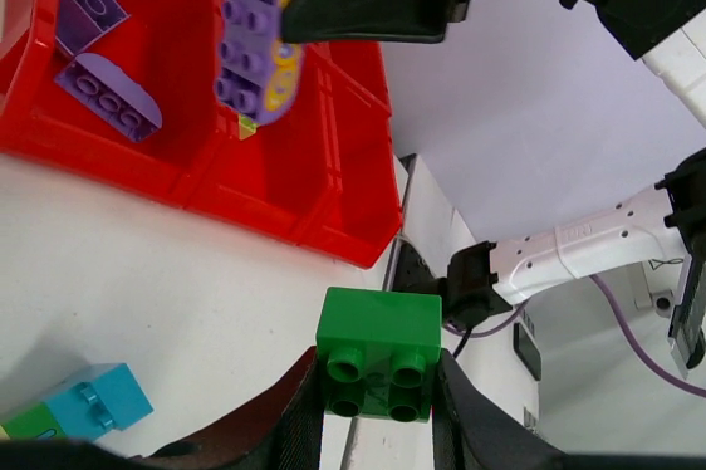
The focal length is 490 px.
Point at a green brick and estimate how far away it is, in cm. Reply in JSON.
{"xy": [34, 422], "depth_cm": 24.1}
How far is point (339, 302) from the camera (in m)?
0.13
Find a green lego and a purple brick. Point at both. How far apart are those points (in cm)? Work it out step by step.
Green lego: pixel (378, 338), depth ≈ 12.2 cm
Purple brick: pixel (91, 79), depth ≈ 32.2 cm
Difference in the image plane ≈ 25.2 cm
Depth difference = 32.2 − 12.2 = 20.0 cm
Straight-line distance = √(difference in the image plane² + depth difference²) = √(25.2² + 20.0²) = 32.2 cm
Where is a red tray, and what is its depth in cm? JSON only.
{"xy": [310, 184], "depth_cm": 45.3}
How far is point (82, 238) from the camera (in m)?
0.32
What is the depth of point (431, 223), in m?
0.79
